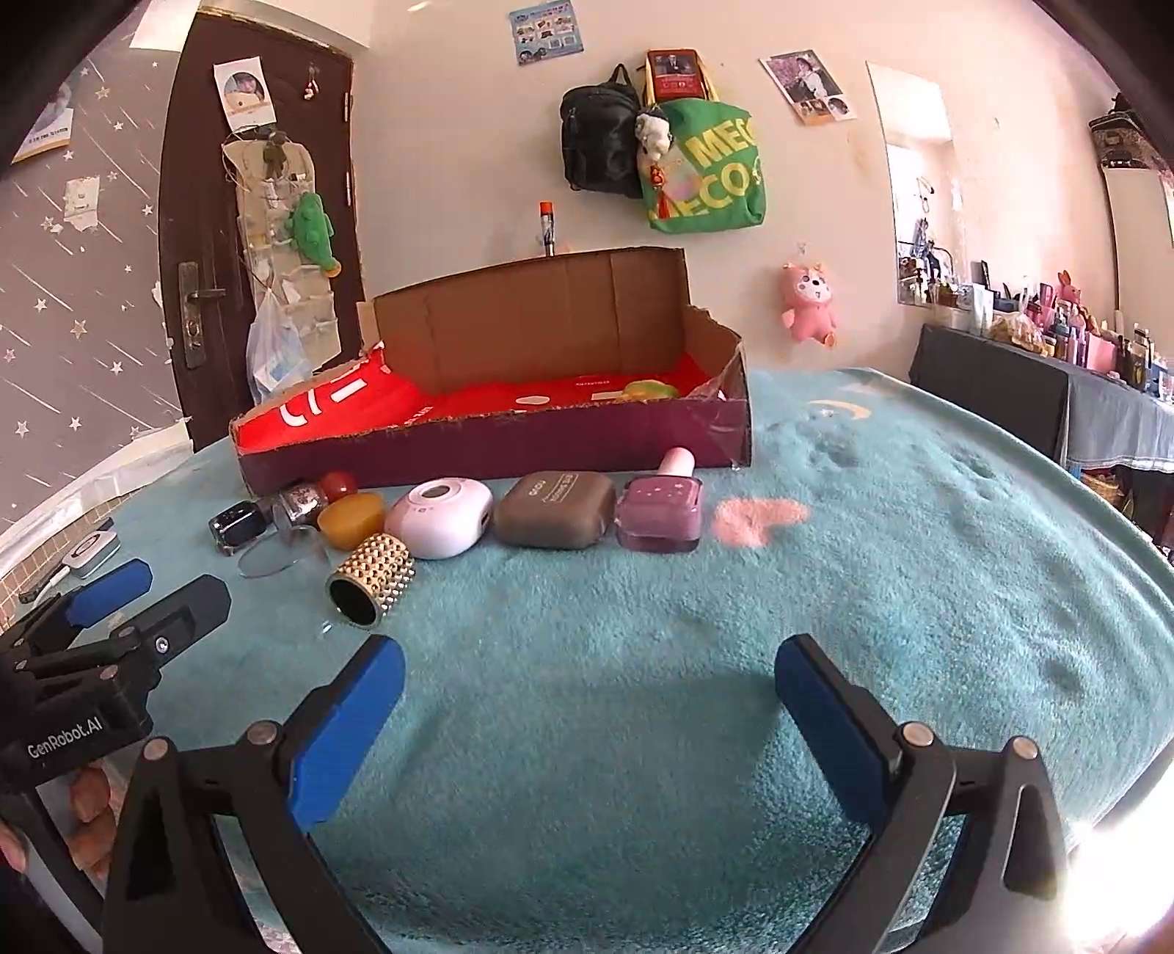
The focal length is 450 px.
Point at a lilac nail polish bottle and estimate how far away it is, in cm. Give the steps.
Position in the image: (658, 511)
Endpoints: (620, 499), (700, 500)
Size in the image = sqrt((700 - 620)^2 + (500 - 499)^2) = 80 px
Physical size ≈ 3.2 cm
Distance from the camera = focal length * physical size / size in the image = 450 * 3.2 / 80 = 18.0 cm
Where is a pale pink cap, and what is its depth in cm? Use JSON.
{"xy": [679, 461], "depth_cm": 22.1}
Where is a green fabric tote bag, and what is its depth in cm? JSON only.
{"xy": [706, 183], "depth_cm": 86.8}
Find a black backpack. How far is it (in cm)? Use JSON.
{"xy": [613, 137], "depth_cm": 82.0}
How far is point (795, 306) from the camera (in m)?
1.057
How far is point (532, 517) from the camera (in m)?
0.185
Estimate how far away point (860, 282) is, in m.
1.035
